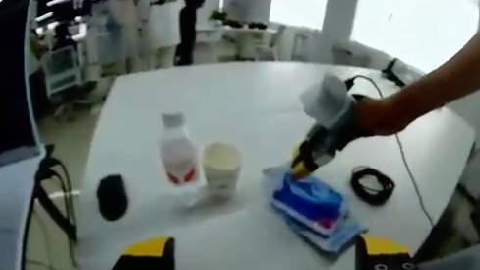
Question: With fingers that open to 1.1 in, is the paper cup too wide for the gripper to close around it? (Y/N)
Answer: Y

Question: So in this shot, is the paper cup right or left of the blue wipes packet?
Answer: Left

